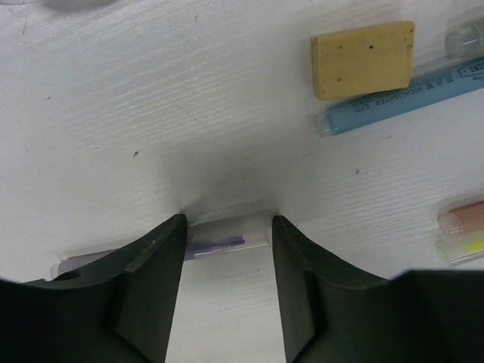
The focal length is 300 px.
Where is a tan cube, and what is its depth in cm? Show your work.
Location: (361, 60)
Opposite edges: (359, 28), (369, 92)
Apparent size = √((369 - 359)² + (92 - 28)²) = 65 px
Actual size ≈ 2.2 cm
Depth = focal length · actual size / apparent size = 300 · 2.2 / 65 = 10.2 cm
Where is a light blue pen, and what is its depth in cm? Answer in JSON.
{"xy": [451, 82], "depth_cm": 10.8}
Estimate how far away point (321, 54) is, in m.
0.101
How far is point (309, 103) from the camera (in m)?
0.120
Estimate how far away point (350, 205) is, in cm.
14.4
